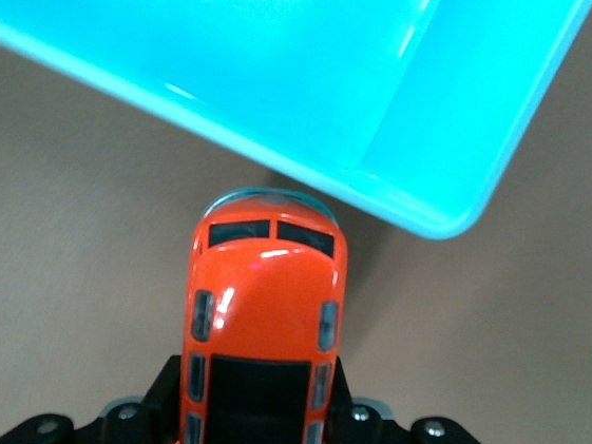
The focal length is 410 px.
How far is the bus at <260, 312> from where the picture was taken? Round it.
about 11 cm

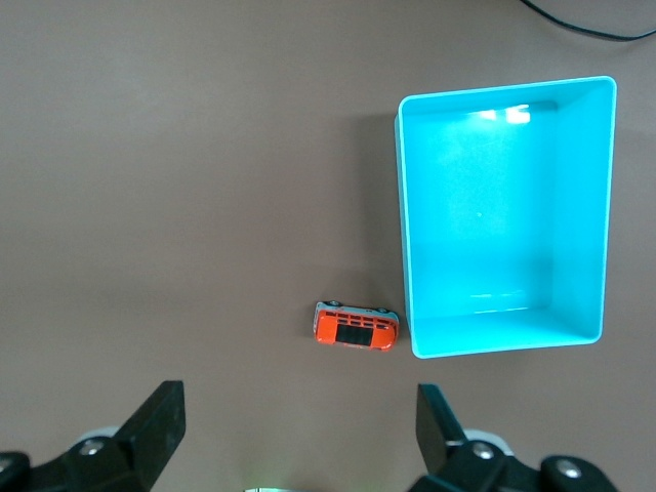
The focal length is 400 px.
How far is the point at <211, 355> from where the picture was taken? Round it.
about 62 cm

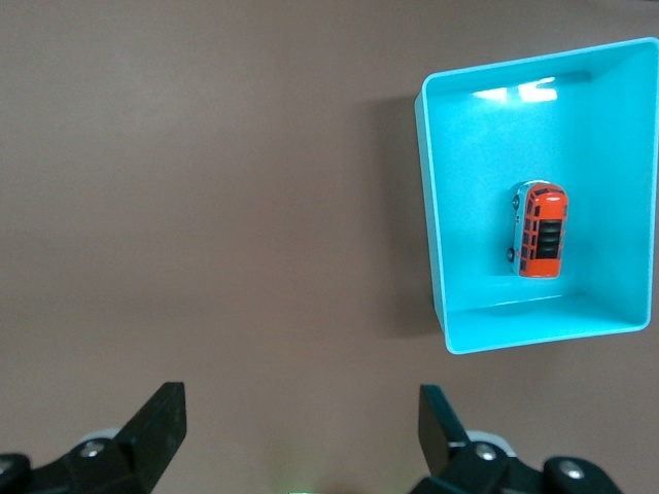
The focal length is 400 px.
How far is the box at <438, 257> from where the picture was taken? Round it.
about 46 cm

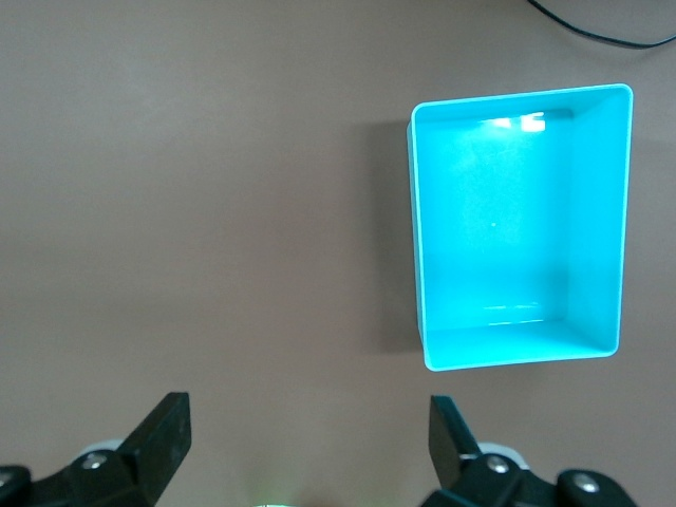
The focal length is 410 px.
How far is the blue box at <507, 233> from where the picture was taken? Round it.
about 57 cm

